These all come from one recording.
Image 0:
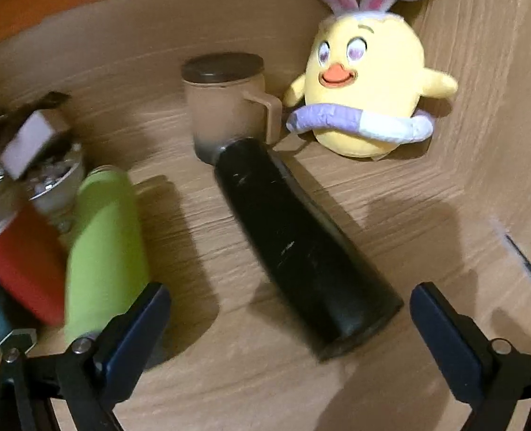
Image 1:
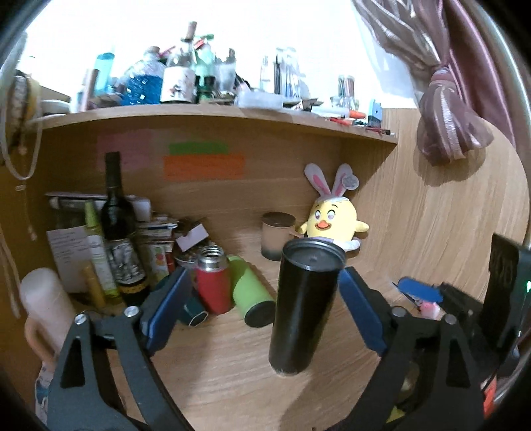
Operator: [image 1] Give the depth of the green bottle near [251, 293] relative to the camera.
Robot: Its depth is about 330 millimetres.
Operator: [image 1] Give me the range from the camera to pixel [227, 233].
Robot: 553 millimetres or so.
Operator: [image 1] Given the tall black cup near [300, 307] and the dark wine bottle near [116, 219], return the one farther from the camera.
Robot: I'd go with the dark wine bottle.
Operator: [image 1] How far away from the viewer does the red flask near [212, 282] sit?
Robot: Its depth is about 317 millimetres.
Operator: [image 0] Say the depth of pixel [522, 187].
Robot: Around 210 millimetres.
